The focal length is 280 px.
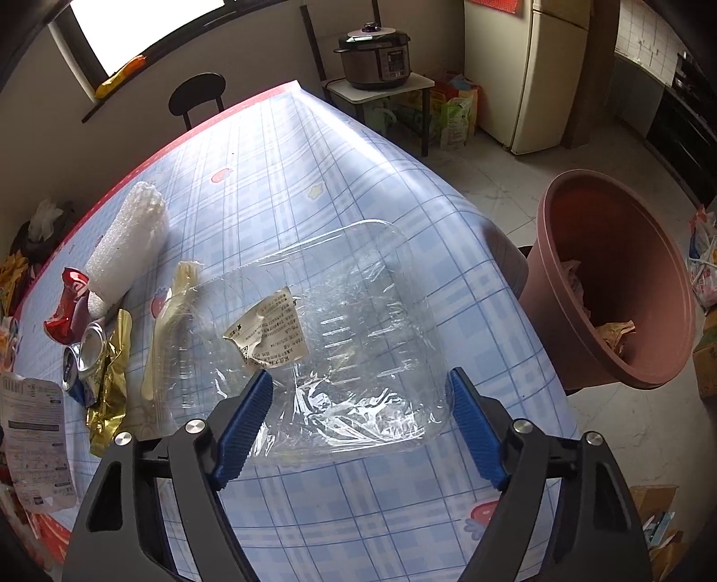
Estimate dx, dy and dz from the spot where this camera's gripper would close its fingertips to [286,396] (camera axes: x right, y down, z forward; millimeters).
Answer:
(-40, 19, 14)

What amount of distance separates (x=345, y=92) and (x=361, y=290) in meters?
1.108

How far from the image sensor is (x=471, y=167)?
3.860 feet

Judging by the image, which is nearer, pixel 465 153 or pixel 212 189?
pixel 212 189

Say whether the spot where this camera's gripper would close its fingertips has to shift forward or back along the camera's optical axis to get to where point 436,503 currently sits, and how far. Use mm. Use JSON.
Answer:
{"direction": "back", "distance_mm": 23}

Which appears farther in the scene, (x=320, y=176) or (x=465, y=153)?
(x=465, y=153)

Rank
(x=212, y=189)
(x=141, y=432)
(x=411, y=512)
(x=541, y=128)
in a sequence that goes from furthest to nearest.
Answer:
1. (x=541, y=128)
2. (x=212, y=189)
3. (x=141, y=432)
4. (x=411, y=512)

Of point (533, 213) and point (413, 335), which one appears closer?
point (413, 335)

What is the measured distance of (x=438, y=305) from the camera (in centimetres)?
13.2

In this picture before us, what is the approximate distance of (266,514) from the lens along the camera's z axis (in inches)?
4.88

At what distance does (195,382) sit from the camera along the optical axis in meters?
0.168

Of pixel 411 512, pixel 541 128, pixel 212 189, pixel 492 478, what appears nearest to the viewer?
pixel 492 478

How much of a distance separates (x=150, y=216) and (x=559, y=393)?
0.343m

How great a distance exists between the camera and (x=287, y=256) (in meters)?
0.195

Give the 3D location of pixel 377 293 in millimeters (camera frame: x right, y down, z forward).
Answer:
(12, -2, 153)

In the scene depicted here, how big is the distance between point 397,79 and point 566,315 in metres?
1.074

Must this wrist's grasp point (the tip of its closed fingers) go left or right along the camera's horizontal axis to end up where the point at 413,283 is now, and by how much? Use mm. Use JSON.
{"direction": "right", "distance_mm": 29}

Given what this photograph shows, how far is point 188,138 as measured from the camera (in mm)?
353

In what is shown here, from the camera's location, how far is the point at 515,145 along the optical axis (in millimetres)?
1109

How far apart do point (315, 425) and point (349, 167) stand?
177 millimetres

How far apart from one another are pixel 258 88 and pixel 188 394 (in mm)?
1326

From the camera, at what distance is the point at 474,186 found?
3.674ft

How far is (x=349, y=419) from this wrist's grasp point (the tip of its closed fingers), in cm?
2.7

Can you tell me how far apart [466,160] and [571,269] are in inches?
44.09

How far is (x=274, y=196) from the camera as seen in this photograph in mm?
228

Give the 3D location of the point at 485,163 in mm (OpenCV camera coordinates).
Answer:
(657, -689, 1177)

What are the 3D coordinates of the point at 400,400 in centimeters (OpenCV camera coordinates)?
(2.2, 5.1, 13.0)
